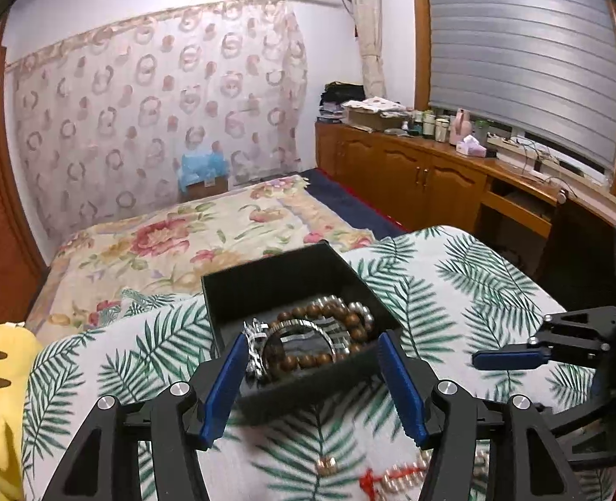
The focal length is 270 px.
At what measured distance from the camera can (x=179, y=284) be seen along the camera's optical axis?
28.55 inches

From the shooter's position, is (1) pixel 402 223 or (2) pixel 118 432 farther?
(1) pixel 402 223

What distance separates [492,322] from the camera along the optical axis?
0.241m

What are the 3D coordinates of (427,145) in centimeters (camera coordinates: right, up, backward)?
(67.1, 60.4, -132.8)

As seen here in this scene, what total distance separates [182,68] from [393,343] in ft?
6.843

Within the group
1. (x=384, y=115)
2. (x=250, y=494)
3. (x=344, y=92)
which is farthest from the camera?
(x=344, y=92)

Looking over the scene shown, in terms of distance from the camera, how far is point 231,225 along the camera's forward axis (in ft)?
3.467

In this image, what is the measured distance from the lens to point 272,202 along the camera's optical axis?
3.997 feet

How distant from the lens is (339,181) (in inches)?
82.81

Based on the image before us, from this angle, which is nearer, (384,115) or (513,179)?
(513,179)

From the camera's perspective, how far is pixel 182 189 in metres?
1.739

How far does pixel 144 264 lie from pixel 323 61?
205.7cm

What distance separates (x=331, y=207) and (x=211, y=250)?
21.49 inches

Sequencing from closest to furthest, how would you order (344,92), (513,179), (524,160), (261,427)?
(261,427) < (513,179) < (524,160) < (344,92)

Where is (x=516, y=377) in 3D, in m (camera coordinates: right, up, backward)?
(0.204, -0.120, -0.180)

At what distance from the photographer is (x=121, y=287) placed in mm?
718

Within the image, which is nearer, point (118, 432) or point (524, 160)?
point (118, 432)

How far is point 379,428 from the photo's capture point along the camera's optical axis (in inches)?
6.48

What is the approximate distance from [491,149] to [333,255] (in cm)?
157.9

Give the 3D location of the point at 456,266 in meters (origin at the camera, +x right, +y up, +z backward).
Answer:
(0.204, -0.019, -0.327)

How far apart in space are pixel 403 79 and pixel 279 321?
2121 mm

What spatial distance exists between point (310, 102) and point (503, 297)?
7.197 feet

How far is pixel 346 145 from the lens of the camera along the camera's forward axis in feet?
6.168
